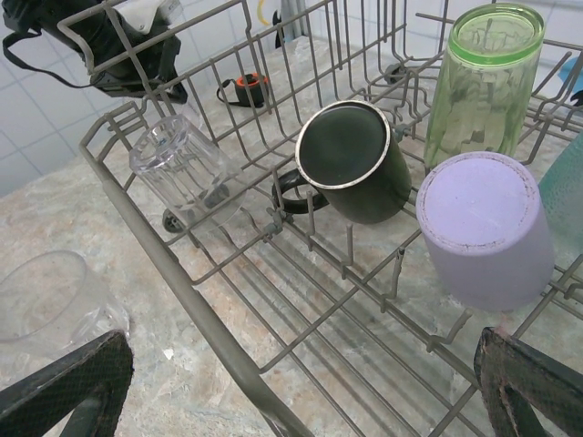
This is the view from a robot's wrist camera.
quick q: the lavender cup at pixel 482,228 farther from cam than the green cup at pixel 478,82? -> No.
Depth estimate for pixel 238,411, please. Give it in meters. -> 0.28 meters.
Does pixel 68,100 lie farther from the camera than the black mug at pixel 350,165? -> Yes.
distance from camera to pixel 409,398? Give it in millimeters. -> 270 millimeters.
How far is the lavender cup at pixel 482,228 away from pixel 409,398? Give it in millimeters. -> 158 millimeters.
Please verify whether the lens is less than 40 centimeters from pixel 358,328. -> Yes.
